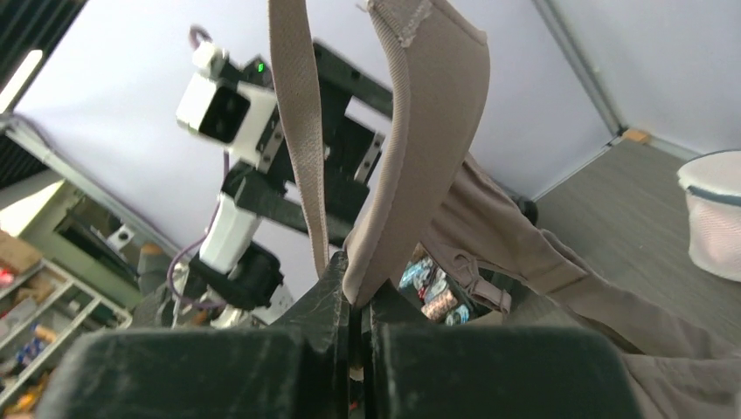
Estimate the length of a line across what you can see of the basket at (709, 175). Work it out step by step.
Actual size ~ 15.6 cm
Edge pixels: (709, 154), (709, 271)
Size in the image = 271 - 154 = 117 px
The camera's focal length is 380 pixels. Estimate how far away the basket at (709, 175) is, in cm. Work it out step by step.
Depth = focal length * actual size / size in the image = 380 * 15.6 / 117 = 50.7 cm
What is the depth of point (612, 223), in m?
0.666
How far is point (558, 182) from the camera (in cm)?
85.2
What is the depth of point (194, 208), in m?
0.954
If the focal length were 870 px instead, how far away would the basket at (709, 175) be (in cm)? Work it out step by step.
Depth = focal length * actual size / size in the image = 870 * 15.6 / 117 = 116.0 cm
